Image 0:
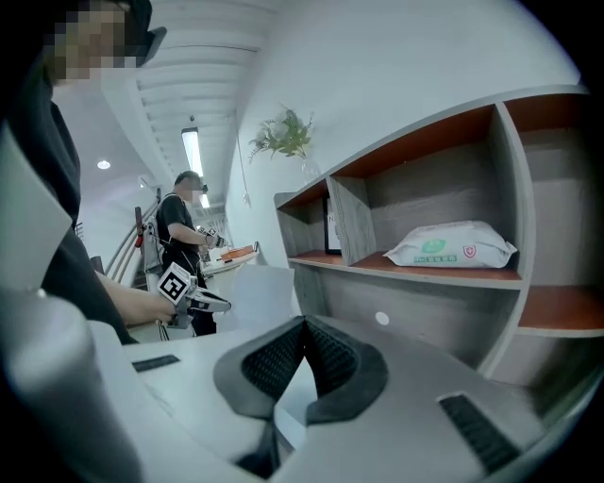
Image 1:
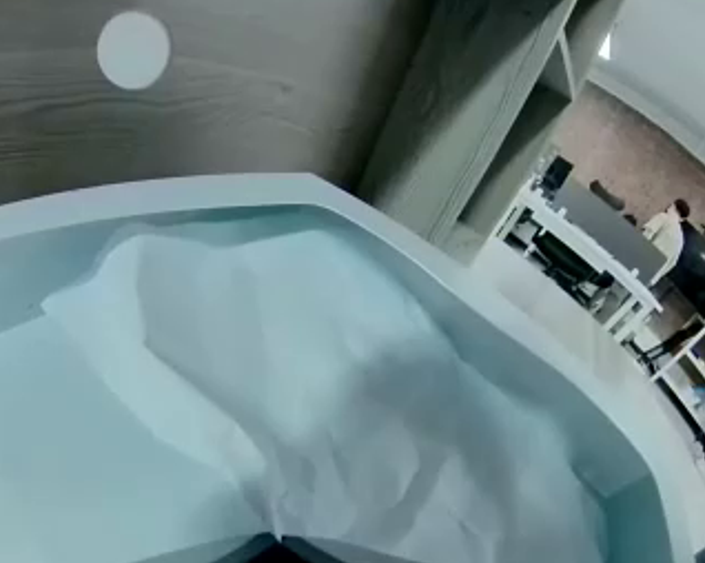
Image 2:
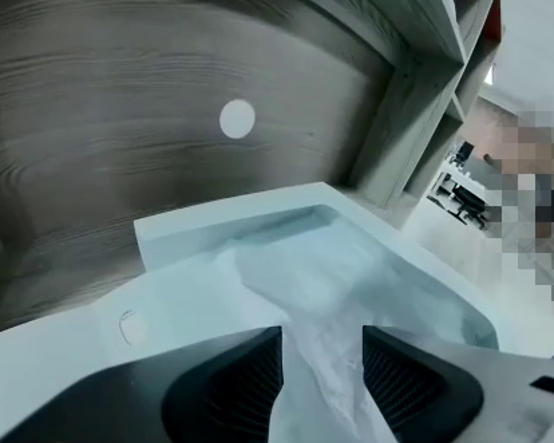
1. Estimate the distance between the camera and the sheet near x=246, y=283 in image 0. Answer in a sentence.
I'd say 38.5 cm.
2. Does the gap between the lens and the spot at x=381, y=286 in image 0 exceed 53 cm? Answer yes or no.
No.
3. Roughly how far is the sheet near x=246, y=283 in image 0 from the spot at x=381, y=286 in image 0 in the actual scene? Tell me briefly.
About 39.3 cm apart.
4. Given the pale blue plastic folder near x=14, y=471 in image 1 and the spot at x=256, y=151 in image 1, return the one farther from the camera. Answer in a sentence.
It would be the spot at x=256, y=151 in image 1.
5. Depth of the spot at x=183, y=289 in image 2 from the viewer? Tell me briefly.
Somewhere near 16.8 cm.
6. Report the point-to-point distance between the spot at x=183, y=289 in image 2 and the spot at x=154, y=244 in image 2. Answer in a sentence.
That's roughly 4.9 cm.
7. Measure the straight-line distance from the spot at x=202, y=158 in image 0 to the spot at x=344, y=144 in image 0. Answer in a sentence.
The distance is about 287.2 cm.
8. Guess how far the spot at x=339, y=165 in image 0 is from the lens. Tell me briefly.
Around 25.7 cm.
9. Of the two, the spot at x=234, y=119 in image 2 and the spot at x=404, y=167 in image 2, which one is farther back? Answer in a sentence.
The farther one is the spot at x=404, y=167 in image 2.
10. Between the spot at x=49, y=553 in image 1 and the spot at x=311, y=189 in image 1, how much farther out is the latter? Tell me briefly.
Close to 15.3 cm.
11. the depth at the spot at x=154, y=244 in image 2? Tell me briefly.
Depth: 14.3 cm.
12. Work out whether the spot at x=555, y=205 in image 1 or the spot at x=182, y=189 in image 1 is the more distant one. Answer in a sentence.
My answer is the spot at x=555, y=205 in image 1.
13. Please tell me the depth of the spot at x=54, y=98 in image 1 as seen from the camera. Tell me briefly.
Depth: 14.6 cm.
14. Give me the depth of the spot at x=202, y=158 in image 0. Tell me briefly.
Roughly 205.8 cm from the viewpoint.
